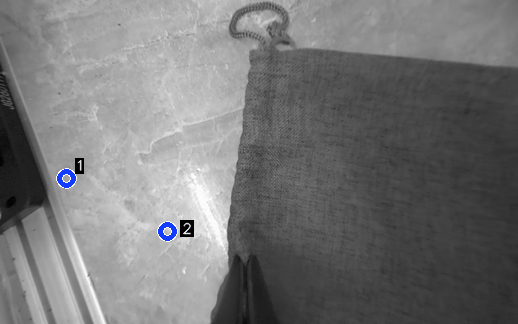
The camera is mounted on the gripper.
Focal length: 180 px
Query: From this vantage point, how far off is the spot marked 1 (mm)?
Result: 131 millimeters.
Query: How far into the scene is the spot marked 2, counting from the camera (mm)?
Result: 116 millimeters.
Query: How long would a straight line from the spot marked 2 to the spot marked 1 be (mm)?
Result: 87 millimeters.
